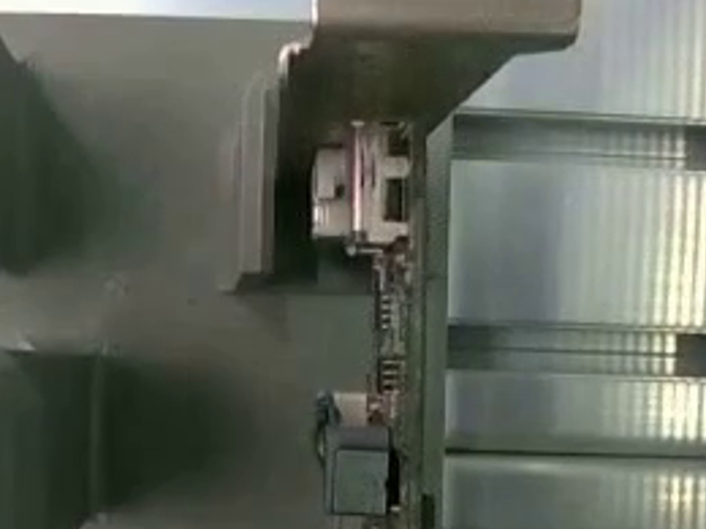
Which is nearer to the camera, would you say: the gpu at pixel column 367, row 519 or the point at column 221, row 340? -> the gpu at pixel column 367, row 519
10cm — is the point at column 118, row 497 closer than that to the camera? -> no
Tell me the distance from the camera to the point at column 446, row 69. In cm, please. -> ~9.2cm
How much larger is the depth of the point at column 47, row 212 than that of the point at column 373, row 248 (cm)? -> ~6.9cm
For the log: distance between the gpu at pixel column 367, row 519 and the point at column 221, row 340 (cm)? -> ~7.4cm
